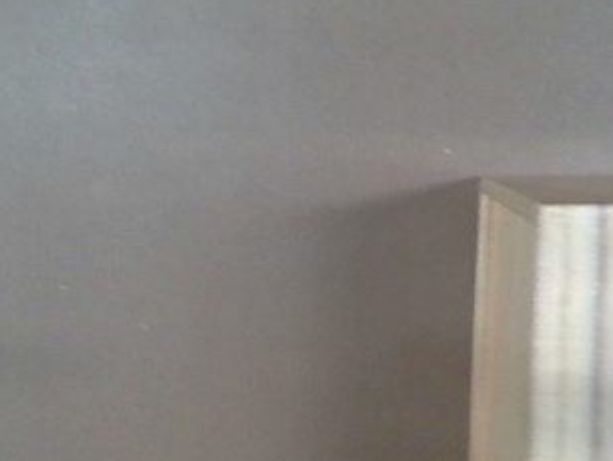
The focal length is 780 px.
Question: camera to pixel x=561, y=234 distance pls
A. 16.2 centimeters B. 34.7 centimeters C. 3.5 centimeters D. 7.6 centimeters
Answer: B

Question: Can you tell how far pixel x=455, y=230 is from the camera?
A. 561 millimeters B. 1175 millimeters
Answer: A

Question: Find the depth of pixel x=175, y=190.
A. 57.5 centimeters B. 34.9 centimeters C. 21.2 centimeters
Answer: A

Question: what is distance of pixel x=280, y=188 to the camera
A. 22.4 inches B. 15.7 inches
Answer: A

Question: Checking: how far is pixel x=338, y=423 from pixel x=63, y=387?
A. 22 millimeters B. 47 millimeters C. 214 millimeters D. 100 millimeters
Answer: C

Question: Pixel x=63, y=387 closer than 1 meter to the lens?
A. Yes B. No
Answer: A

